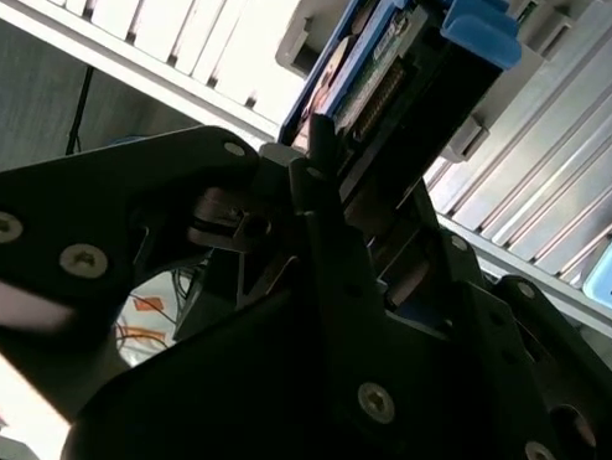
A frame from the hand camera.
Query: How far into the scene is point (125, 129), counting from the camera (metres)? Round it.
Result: About 1.40 metres
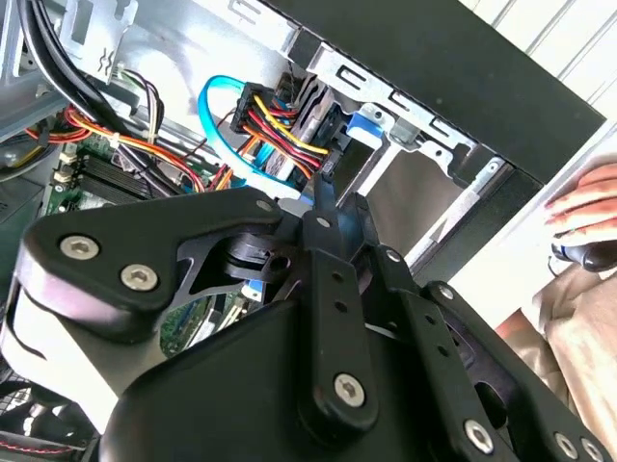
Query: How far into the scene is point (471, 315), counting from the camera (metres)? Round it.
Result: About 0.11 metres
